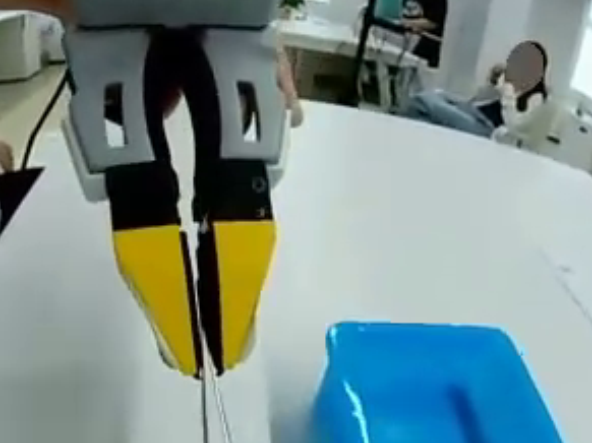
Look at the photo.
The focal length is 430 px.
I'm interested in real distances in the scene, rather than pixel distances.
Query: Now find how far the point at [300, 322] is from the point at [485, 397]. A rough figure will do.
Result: 136 mm
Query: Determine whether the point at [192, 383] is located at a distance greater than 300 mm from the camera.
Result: no
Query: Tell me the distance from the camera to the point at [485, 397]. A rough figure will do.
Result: 237 mm
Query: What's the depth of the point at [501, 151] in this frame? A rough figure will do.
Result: 860 mm
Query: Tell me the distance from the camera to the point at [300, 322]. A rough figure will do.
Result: 289 mm
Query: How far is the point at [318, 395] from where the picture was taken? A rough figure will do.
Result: 229 mm
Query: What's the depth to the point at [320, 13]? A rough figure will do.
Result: 3993 mm
